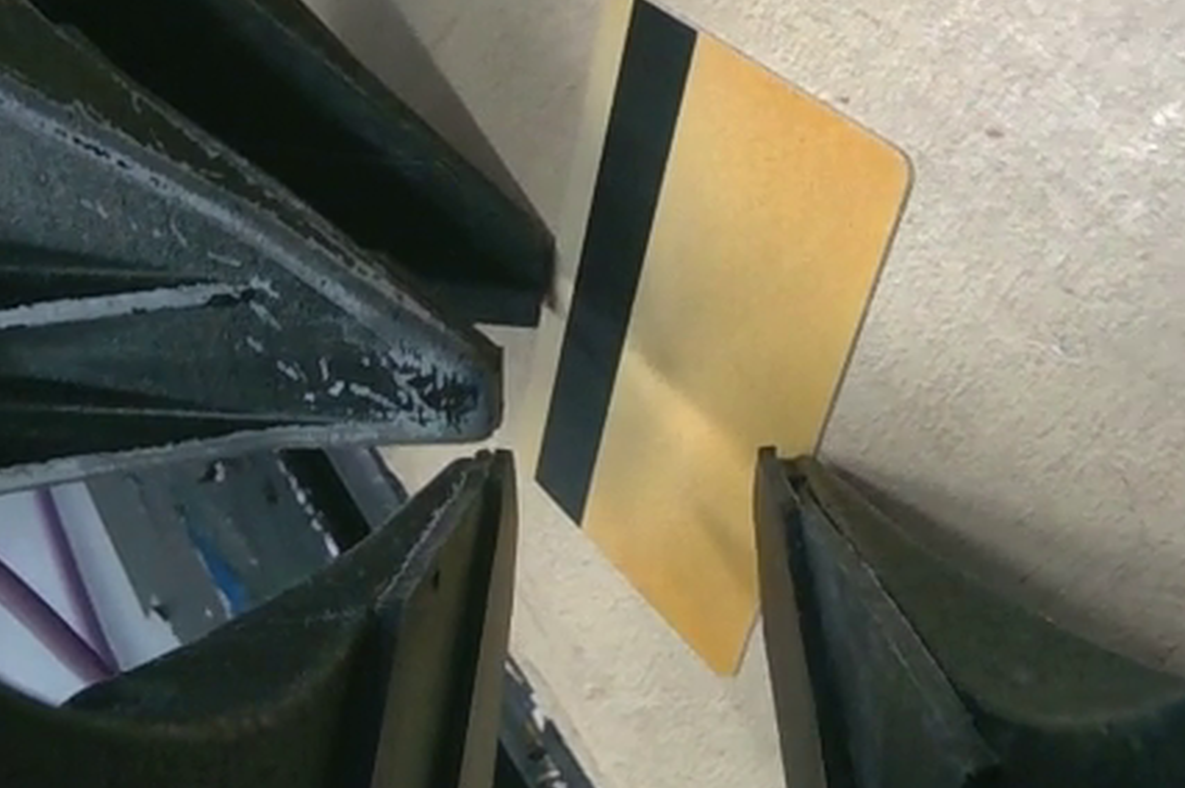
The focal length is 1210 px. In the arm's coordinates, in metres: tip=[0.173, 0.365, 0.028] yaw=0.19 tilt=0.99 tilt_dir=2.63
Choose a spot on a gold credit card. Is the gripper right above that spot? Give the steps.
Gold credit card: pixel (742, 217)
Spot straight below the gripper: (737, 400)
Offset right in the picture ≈ 0.001 m
Offset up in the picture ≈ 0.025 m
Picture right, in the arm's axes = (cos(yaw), sin(yaw)) = (cos(0.19), sin(0.19)) = (0.982, 0.189)
Picture up, in the arm's axes = (-sin(yaw), cos(yaw)) = (-0.189, 0.982)
Move = offset right · picture right + offset up · picture up = 0.001 · (0.982, 0.189) + 0.025 · (-0.189, 0.982) = (-0.004, 0.025) m
New position = tip + move = (0.173, 0.365) + (-0.004, 0.025) = (0.169, 0.390) m
Length of the move = √((-0.004)² + 0.025²) = 0.025 m
Lined up (within 0.02 m)? 0.025 ≥ 0.02, so no
